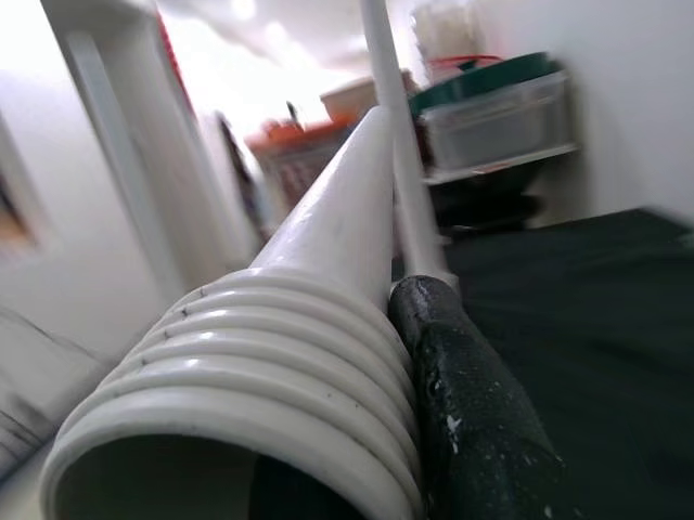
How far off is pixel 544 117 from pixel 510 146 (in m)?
0.087

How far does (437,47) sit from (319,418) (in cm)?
150.6

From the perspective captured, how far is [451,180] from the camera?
0.984m

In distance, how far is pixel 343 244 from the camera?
0.299 feet

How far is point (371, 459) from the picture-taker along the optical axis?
0.061m

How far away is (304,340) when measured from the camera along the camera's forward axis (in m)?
0.067

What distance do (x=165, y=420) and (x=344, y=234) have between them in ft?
0.165

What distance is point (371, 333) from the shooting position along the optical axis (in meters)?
0.066

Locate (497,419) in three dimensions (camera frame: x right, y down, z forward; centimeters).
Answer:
(2.0, 2.3, 6.1)

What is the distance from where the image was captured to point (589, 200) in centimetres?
89.6

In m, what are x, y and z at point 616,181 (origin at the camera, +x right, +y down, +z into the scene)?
(0.498, -0.139, 0.818)

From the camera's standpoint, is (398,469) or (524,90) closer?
(398,469)

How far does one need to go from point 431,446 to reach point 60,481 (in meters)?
0.055

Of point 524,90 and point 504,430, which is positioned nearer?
point 504,430

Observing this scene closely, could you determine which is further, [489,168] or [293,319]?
[489,168]

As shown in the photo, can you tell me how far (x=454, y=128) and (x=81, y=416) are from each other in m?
0.941

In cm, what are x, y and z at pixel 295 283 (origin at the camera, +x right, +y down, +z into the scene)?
(-0.8, 0.4, 6.8)

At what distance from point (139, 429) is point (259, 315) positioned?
0.022m

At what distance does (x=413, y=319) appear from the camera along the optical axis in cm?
7.7

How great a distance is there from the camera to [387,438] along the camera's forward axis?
0.063 meters

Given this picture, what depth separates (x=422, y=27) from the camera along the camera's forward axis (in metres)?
1.371
